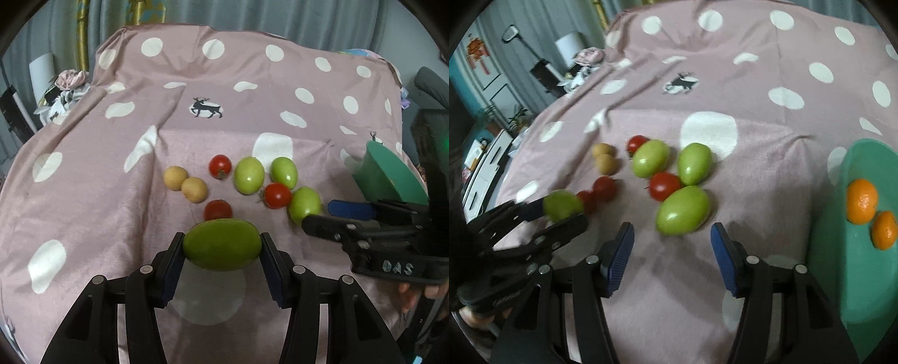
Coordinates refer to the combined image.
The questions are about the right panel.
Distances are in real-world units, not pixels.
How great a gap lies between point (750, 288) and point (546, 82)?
153.8 cm

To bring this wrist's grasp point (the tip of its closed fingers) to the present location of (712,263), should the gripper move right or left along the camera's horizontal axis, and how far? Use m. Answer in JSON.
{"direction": "right", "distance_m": 0.031}

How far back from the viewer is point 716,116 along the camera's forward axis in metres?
0.184

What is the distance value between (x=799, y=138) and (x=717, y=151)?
9.7 cm

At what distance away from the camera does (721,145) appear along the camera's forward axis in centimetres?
18.9

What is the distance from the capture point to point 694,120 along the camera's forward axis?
19.4cm

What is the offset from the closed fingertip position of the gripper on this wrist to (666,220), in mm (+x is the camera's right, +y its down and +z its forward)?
(-8, -7, 7)

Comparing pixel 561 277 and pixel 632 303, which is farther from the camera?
pixel 632 303

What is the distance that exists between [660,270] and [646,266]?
14 millimetres

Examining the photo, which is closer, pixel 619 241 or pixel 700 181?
pixel 619 241

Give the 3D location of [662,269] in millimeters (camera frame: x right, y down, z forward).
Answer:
(-11, 76, 137)

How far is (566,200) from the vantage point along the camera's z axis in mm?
129

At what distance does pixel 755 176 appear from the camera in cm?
15.7

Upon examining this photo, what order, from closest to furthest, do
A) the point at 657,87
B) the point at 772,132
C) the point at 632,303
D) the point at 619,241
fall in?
the point at 619,241
the point at 632,303
the point at 772,132
the point at 657,87

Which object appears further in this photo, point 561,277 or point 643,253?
point 643,253

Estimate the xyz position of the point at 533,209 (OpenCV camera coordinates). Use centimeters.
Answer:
(-14.5, 2.8, 13.1)

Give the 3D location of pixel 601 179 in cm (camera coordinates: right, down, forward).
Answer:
(-8.2, -0.3, 18.0)

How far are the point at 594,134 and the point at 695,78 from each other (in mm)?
226

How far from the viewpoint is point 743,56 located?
1.037 ft

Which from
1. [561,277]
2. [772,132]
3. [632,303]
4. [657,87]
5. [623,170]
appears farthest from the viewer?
[657,87]

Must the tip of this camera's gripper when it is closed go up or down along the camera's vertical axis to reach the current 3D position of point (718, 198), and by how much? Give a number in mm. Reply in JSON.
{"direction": "up", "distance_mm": 22}

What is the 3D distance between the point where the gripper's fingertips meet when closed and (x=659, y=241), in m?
0.034

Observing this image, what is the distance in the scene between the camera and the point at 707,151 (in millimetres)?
163

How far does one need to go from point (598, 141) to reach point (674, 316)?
24.2 centimetres

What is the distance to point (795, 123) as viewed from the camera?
0.190 meters

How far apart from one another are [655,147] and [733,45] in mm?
404

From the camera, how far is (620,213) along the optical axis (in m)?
0.178
